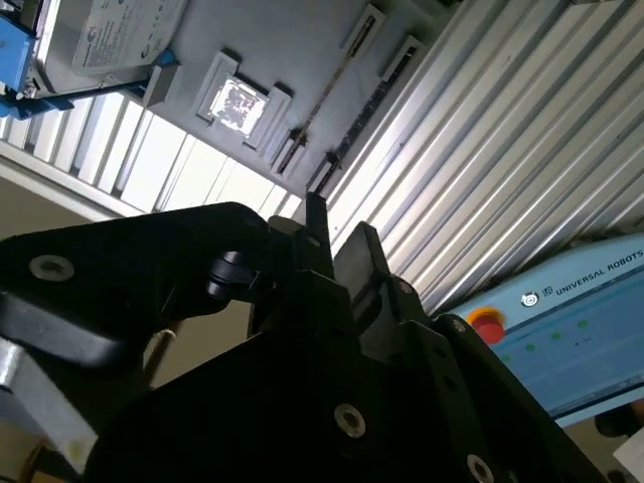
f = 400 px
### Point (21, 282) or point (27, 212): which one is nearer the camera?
point (21, 282)

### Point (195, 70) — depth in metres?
0.312 m

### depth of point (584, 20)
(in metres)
0.300 m

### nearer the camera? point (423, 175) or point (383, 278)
point (383, 278)

